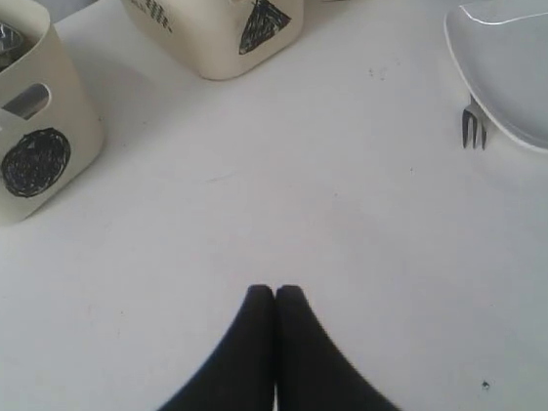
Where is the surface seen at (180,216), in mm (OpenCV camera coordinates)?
(-86, 10, 442)

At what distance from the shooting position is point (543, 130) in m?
0.449

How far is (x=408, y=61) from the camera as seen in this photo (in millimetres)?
534

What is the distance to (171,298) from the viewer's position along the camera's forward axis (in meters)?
0.394

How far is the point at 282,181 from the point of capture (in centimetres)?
45.3

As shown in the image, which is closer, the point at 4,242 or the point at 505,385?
the point at 505,385

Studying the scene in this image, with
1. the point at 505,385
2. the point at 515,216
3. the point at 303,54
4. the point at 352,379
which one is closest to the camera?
the point at 352,379

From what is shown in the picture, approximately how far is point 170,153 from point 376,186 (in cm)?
20.9

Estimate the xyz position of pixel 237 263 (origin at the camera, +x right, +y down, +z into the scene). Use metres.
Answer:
(-0.031, 0.049, 0.406)

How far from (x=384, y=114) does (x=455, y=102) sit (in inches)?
2.83

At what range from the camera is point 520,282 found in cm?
37.4

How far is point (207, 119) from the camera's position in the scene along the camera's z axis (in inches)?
20.28

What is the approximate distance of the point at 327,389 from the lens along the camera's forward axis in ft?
0.244

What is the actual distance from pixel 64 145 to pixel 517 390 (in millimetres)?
415

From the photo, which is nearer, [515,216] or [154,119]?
[515,216]

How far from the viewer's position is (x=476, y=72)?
503 mm

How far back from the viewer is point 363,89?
0.517m

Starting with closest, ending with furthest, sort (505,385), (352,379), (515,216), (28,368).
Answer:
1. (352,379)
2. (505,385)
3. (28,368)
4. (515,216)

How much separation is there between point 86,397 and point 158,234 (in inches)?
5.54

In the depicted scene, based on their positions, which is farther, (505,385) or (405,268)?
(405,268)

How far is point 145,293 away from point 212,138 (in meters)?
0.178

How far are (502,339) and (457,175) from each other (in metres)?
0.149

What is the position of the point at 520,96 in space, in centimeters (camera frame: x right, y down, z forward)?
(24.2, -10.8, 47.8)
